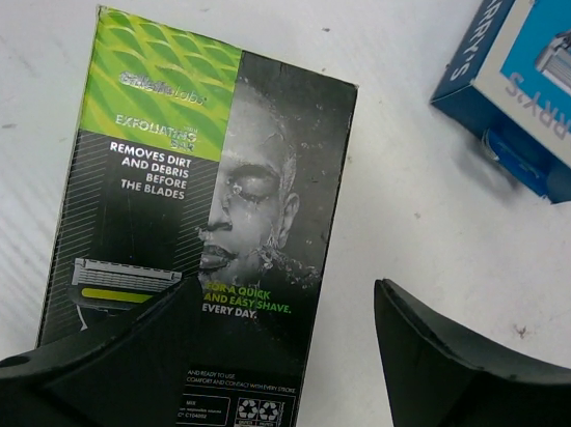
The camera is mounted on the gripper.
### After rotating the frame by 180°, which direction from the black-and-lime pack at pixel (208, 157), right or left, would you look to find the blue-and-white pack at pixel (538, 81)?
left

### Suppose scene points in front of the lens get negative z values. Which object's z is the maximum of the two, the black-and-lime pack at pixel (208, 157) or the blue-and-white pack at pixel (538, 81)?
the black-and-lime pack

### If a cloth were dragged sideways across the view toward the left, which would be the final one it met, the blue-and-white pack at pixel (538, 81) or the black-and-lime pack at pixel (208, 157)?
the black-and-lime pack

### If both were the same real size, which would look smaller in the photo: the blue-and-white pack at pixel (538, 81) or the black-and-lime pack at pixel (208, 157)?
the blue-and-white pack

